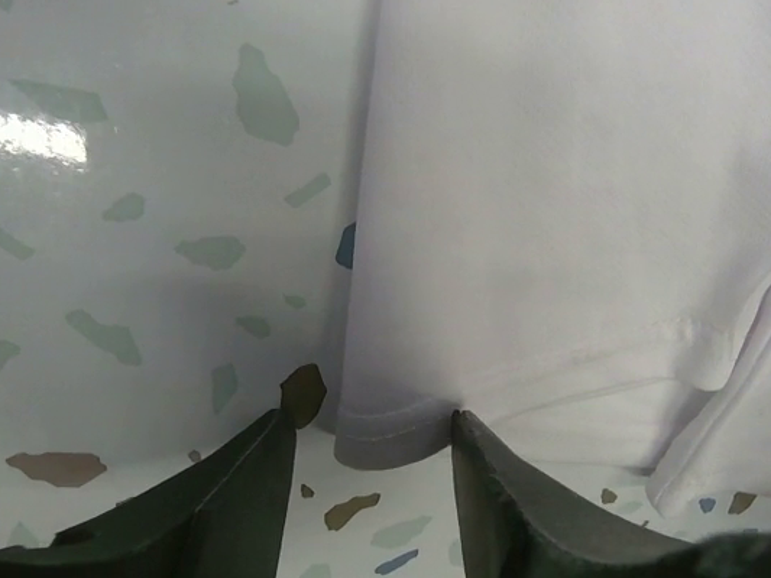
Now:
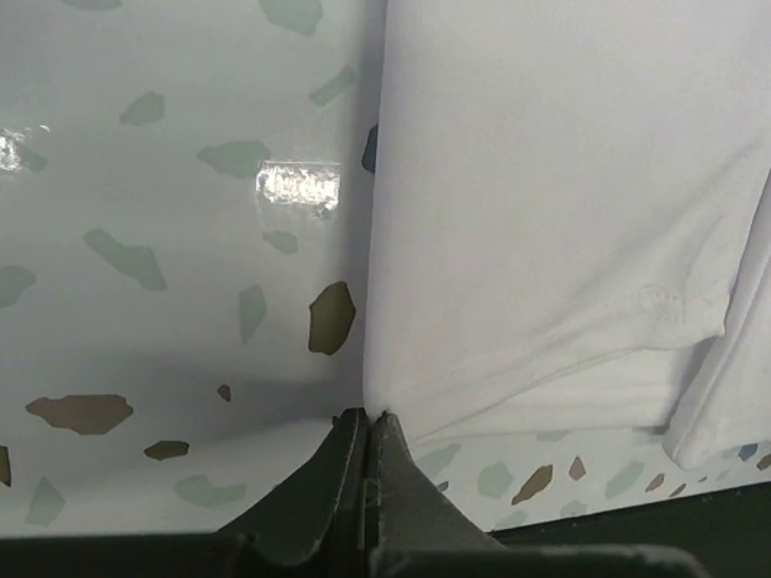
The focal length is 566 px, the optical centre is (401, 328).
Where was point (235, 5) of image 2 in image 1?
[214, 118]
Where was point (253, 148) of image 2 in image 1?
[229, 243]
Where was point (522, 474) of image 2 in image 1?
hidden
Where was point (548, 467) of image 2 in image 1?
hidden
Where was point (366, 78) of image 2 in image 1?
[342, 183]
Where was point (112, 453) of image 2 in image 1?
[85, 504]
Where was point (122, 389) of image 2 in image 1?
[96, 449]
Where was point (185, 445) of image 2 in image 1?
hidden
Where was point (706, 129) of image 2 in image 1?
[698, 234]
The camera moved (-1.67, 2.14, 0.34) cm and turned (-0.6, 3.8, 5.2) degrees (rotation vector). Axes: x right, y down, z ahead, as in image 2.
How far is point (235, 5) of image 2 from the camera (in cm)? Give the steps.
Match in image 1: (214, 118)
Lens distortion: small
Without the rotation = (214, 118) rotated by (0.6, -3.8, -5.2) degrees = (151, 126)
Shift in y = 126 - 5 = 121 px
Pixels from centre = 126 - 328 = -202 px
Depth = (focal length * move down - pixels from centre * move ahead) / shift = (566 * 2.14 - (-202) * 0.34) / 121 = (1211.24 - (-68.68)) / 121 = 1279.92 / 121 = 10.6 cm
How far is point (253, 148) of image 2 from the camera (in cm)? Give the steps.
Match in image 1: (229, 243)
Lens distortion: small
Without the rotation = (229, 243) rotated by (0.6, -3.8, -5.2) degrees = (179, 253)
Shift in y = 253 - 148 = 105 px
Pixels from centre = 253 - 328 = -75 px
Depth = (focal length * move down - pixels from centre * move ahead) / shift = (566 * 2.14 - (-75) * 0.34) / 105 = (1211.24 - (-25.5)) / 105 = 1236.74 / 105 = 11.8 cm
